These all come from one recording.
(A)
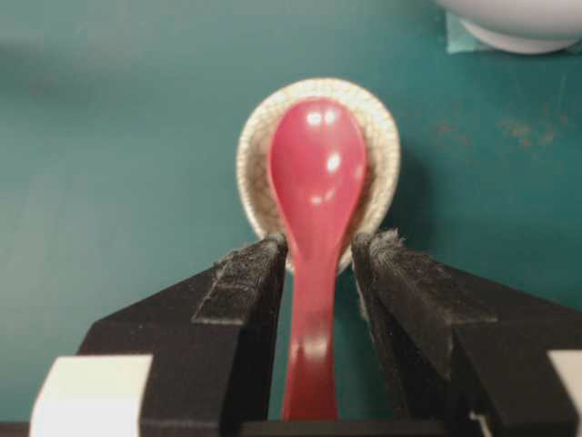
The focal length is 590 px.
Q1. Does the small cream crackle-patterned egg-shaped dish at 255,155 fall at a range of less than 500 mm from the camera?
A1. yes

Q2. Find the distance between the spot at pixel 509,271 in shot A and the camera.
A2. Estimated at 221 mm.

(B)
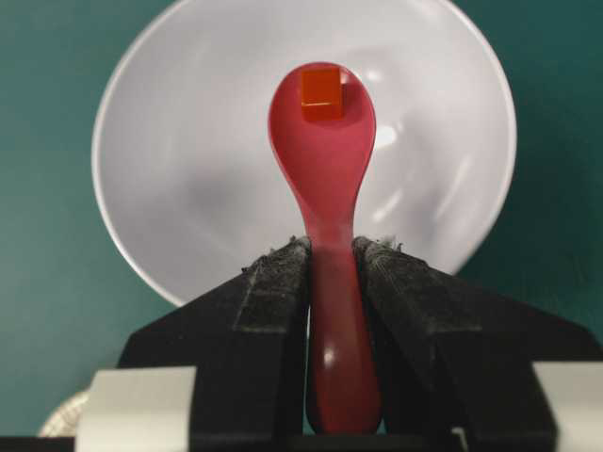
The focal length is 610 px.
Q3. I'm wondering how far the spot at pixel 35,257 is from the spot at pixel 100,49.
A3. 117 mm or so.

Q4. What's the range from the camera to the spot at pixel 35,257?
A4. Roughly 290 mm from the viewpoint.

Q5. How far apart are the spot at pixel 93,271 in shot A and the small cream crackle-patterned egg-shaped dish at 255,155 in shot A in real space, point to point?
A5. Roughly 81 mm in a straight line.

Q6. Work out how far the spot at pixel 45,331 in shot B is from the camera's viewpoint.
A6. 277 mm from the camera.

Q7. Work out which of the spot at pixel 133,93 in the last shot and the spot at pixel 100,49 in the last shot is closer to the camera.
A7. That would be the spot at pixel 133,93 in the last shot.

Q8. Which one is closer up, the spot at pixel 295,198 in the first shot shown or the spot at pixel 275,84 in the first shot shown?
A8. Going with the spot at pixel 295,198 in the first shot shown.

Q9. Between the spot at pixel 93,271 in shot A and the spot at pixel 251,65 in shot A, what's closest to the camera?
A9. The spot at pixel 93,271 in shot A is nearer the lens.

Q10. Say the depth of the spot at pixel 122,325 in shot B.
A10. The spot at pixel 122,325 in shot B sits about 275 mm away.

